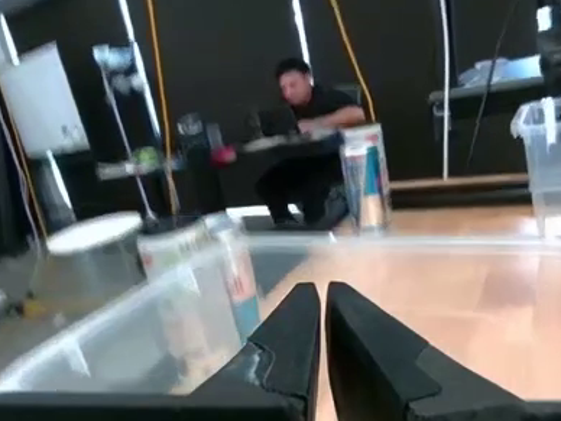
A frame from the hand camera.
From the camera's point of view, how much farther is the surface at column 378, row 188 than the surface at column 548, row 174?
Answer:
17.5 cm.
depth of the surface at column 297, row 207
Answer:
297.6 cm.
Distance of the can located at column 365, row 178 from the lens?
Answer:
66.9 cm.
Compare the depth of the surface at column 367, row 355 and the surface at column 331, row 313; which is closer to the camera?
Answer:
The surface at column 367, row 355.
